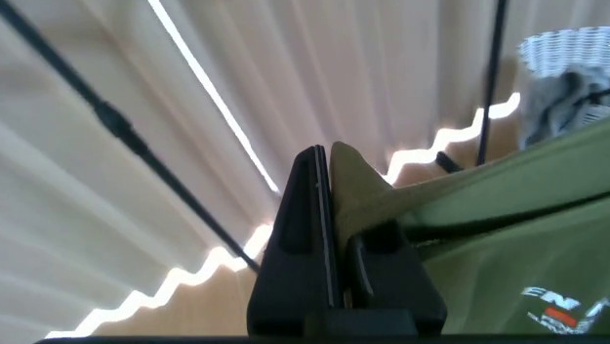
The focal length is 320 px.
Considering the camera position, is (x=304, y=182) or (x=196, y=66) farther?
(x=196, y=66)

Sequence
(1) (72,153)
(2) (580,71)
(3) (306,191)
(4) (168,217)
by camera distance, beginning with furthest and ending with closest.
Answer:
(4) (168,217)
(1) (72,153)
(2) (580,71)
(3) (306,191)

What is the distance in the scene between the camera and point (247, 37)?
73.6cm

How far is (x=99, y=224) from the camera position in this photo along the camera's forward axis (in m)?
0.961

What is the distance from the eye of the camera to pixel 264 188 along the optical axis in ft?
3.435

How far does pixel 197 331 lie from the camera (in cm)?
110.5

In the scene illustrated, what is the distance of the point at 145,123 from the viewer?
77.9 centimetres

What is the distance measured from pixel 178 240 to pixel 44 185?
1.416ft

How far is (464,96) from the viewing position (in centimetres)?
113.1

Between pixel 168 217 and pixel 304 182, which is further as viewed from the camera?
pixel 168 217

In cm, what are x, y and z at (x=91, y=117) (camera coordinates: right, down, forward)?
(-48.8, -12.4, 72.4)

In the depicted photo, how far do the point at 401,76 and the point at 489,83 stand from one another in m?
0.253

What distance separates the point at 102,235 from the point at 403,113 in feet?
3.428

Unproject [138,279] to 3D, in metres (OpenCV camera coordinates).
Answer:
(-0.618, 0.400, 1.178)

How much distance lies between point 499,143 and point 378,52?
0.617m

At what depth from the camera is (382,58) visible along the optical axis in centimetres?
89.9

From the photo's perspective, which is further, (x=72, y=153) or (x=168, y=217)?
(x=168, y=217)

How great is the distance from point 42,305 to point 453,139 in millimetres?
1590

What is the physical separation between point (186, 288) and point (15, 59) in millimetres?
916

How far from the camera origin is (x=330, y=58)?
0.843 meters

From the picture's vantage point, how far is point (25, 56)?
0.600m

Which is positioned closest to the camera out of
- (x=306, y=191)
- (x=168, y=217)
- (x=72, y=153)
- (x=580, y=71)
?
(x=306, y=191)

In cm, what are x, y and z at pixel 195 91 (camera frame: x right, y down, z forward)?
(-26.1, -19.2, 76.2)
